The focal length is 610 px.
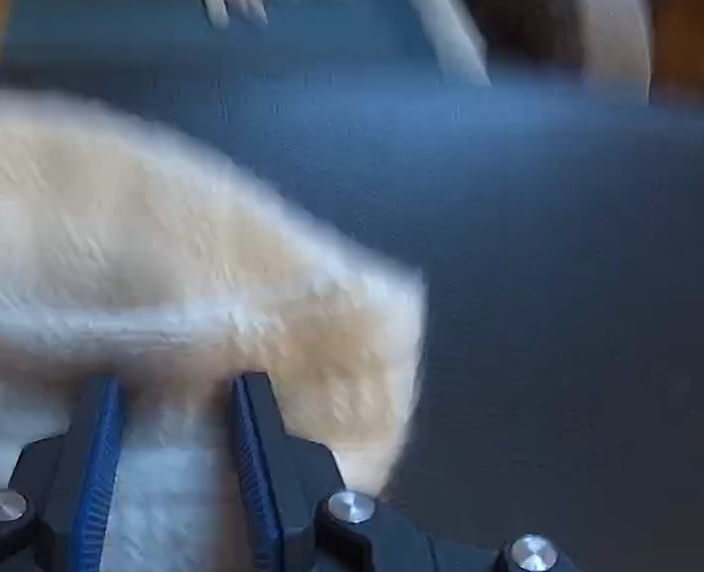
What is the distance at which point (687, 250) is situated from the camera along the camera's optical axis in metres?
0.196

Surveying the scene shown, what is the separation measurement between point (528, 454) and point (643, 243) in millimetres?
88

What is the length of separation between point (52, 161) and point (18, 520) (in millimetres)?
99

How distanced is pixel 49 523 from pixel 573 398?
13.2 cm

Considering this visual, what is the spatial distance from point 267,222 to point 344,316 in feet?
0.103

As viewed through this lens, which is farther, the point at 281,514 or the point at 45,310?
the point at 45,310

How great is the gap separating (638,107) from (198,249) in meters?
0.194

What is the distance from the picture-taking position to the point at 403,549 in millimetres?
76

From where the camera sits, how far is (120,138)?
144 millimetres

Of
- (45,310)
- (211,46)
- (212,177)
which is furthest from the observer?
(211,46)

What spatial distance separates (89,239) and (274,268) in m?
0.043

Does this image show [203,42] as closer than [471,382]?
No

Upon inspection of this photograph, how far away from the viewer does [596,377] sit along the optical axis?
162 millimetres

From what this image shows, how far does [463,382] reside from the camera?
15.0 centimetres

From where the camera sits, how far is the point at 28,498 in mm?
72

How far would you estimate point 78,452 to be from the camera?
0.085 meters

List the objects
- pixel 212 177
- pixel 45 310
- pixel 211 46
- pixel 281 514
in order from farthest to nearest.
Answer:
pixel 211 46
pixel 212 177
pixel 45 310
pixel 281 514

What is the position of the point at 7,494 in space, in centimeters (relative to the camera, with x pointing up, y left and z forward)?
(-3.0, 4.5, 7.1)

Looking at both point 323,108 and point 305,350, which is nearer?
point 305,350

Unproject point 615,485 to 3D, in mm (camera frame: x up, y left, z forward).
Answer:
(-53, -73, 148)

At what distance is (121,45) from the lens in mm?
428

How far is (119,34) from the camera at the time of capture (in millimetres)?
432

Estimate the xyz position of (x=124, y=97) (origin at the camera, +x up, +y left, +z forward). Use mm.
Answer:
(56, 67, 168)
